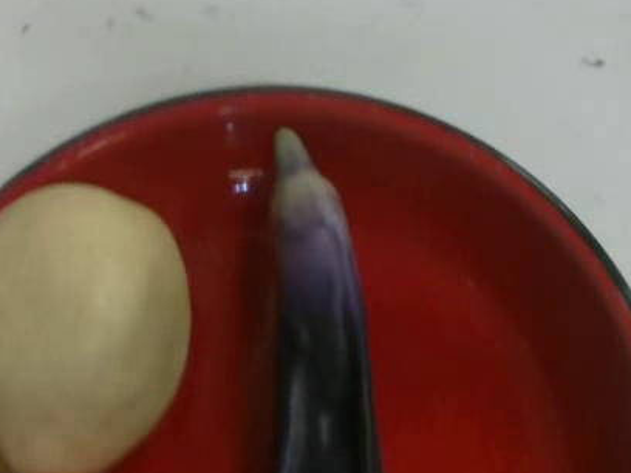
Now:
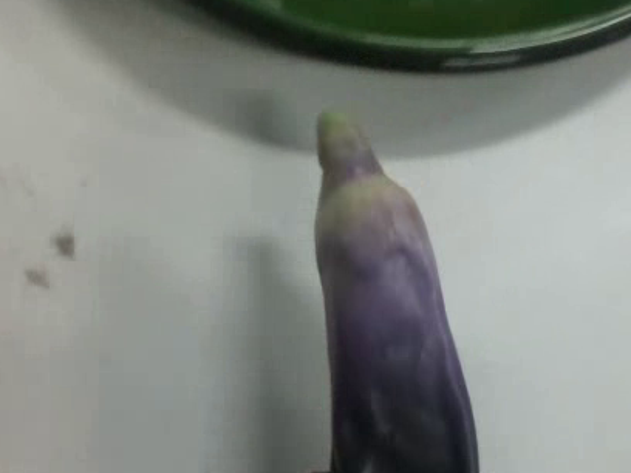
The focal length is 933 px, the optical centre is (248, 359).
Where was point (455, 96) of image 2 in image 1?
out of view
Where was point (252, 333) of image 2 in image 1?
out of view
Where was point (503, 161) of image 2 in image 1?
out of view
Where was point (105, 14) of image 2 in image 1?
out of view
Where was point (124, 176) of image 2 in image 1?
out of view
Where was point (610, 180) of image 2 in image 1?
out of view
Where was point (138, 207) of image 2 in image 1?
out of view
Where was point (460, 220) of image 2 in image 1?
out of view
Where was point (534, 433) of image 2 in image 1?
out of view
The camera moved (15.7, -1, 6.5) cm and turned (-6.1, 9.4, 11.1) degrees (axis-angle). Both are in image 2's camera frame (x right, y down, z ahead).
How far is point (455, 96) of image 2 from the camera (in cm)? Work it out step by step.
Same point in image 1: out of view, so can't triangulate
Depth by eye ≈ 25.9 cm
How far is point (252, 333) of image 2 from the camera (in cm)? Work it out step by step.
Same point in image 1: out of view, so can't triangulate
Depth by eye ≈ 25.0 cm
